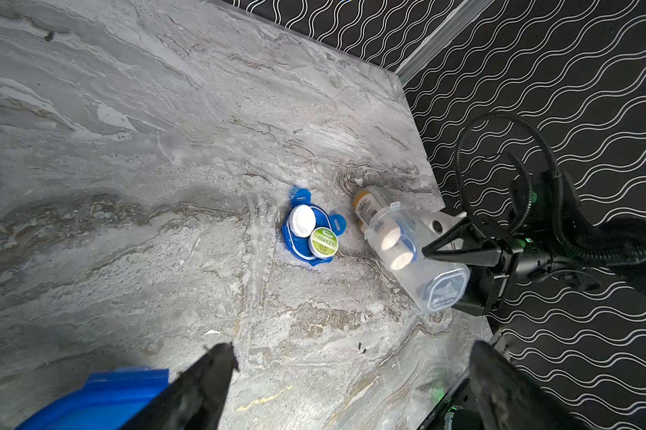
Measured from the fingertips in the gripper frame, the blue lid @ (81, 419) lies 12cm to the left, 4cm down and 0cm back.
